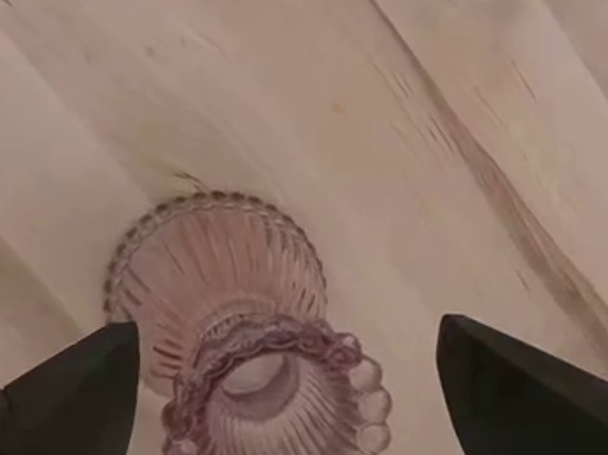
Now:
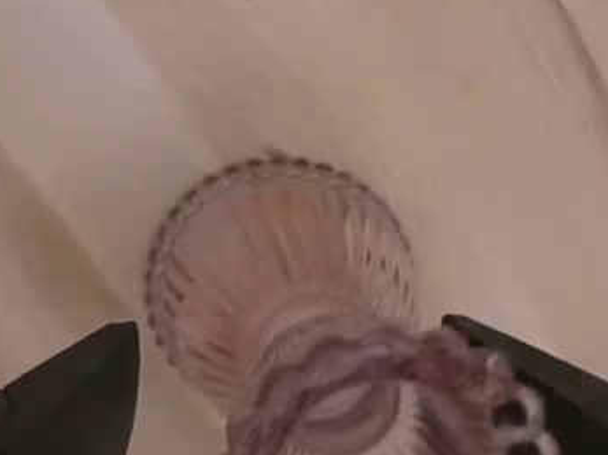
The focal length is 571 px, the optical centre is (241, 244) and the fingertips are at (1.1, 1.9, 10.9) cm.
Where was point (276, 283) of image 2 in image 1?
[210, 298]
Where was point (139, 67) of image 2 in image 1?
[71, 123]
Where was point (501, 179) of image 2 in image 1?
[378, 187]
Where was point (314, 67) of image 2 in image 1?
[218, 112]
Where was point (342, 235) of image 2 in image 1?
[260, 252]
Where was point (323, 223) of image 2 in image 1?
[243, 243]
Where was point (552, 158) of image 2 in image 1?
[412, 163]
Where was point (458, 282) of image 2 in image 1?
[357, 279]
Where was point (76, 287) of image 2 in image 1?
[39, 317]
